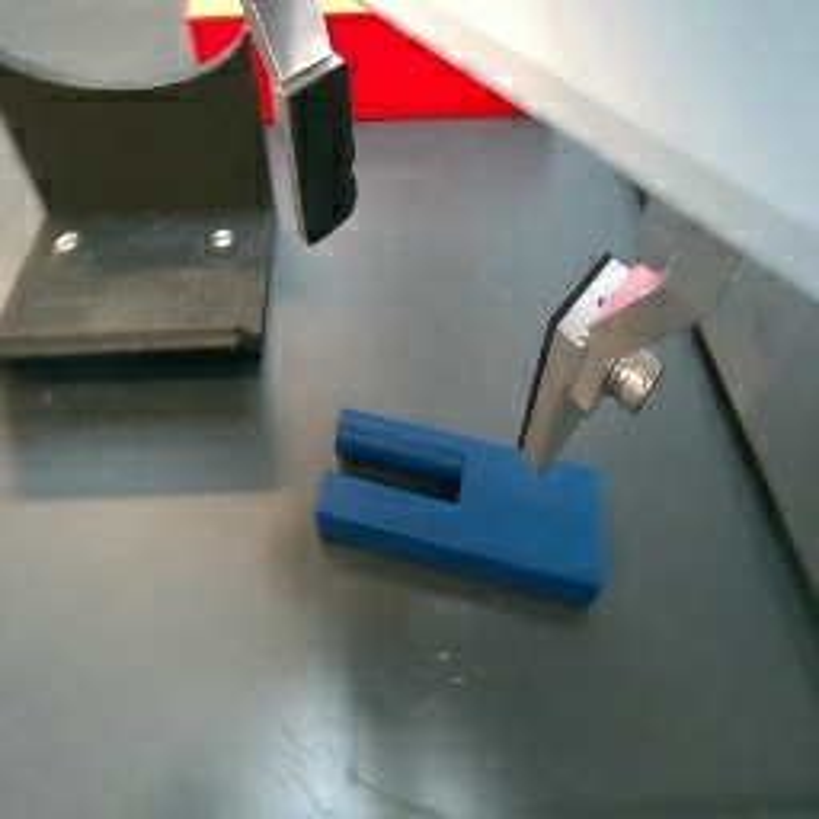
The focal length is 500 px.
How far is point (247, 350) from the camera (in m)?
0.228
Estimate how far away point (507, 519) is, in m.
0.176
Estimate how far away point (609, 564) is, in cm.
18.6
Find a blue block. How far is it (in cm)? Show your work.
Pixel: (513, 526)
Edges: (344, 474), (598, 540)
Apparent size = √((598 - 344)² + (540 - 474)²) = 262 px
Physical size ≈ 9.6 cm
Depth = focal length · physical size / apparent size = 500 · 9.6 / 262 = 18.3 cm
